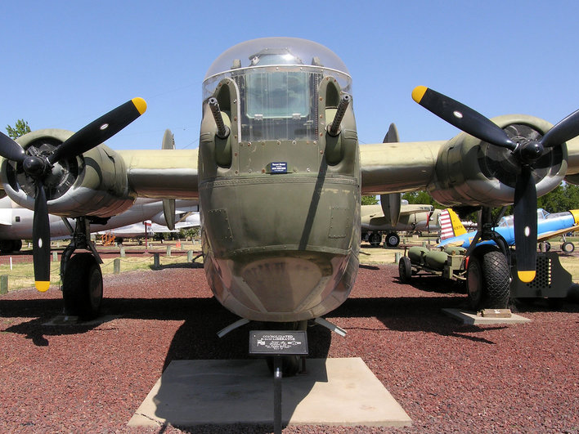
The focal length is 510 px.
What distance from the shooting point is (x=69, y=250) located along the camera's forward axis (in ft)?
30.9

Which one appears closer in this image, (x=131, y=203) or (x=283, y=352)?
(x=283, y=352)

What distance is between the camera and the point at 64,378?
240 inches

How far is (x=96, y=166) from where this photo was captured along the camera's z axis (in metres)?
8.37

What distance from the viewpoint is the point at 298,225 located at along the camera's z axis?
14.4ft

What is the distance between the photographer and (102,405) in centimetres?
523

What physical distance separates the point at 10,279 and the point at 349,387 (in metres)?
14.8

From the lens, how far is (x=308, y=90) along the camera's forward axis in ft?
16.5

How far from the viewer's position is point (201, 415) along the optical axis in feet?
16.1

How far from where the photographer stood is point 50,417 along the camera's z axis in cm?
489

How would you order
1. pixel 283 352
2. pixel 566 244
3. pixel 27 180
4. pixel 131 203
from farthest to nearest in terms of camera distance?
pixel 566 244, pixel 131 203, pixel 27 180, pixel 283 352

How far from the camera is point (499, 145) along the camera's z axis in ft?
26.5

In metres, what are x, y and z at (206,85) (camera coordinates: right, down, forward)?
(-0.93, -1.47, 5.63)

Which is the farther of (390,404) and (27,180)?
(27,180)

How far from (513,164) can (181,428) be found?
6.70 meters

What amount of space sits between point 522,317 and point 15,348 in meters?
8.73

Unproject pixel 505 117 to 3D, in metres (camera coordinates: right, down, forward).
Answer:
(3.54, -1.64, 8.78)

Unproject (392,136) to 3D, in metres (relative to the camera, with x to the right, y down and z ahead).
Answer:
(2.26, -1.77, 11.55)

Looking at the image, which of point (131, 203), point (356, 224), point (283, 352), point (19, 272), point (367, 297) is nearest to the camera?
point (283, 352)

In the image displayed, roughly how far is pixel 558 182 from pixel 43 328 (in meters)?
9.06

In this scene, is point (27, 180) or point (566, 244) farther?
point (566, 244)

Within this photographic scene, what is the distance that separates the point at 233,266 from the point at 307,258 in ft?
2.22

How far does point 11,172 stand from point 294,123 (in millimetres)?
5859
